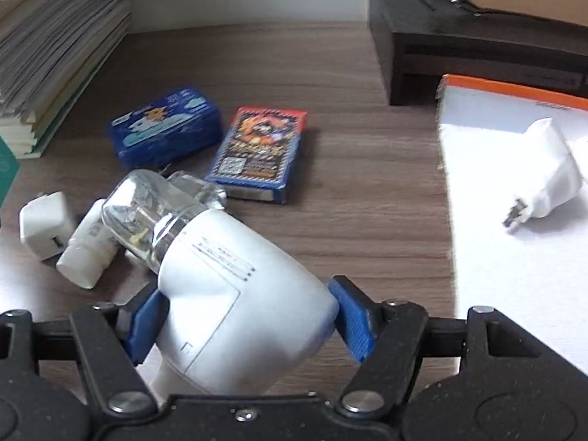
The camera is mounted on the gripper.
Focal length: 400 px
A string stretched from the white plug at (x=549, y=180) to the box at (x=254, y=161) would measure 21.5 centimeters.
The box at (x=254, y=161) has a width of 6.0 centimeters.
